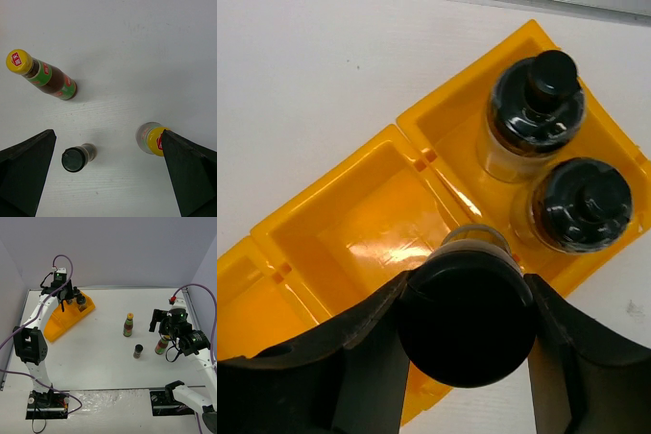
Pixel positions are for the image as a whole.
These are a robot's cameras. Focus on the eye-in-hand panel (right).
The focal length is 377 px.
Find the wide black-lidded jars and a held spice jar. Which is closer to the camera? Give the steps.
Wide black-lidded jars: pixel (580, 204), depth ≈ 20.5 cm
Held spice jar: pixel (466, 327), depth ≈ 10.7 cm
Comparison: 10.7 < 20.5
Closer: held spice jar
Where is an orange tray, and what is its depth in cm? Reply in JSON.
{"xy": [325, 221], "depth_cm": 30.2}
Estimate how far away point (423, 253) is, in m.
0.325
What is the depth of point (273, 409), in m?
0.053
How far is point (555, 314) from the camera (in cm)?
9.8
